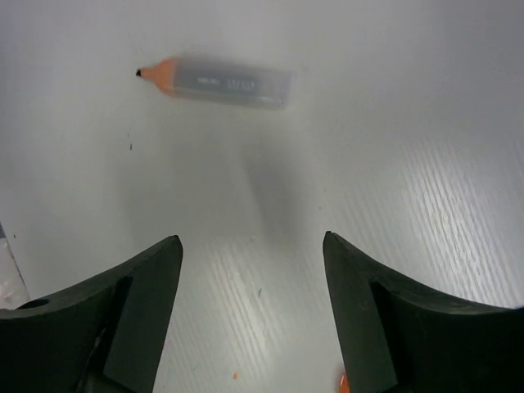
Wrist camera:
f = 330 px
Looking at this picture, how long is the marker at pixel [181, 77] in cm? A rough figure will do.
11 centimetres or so.
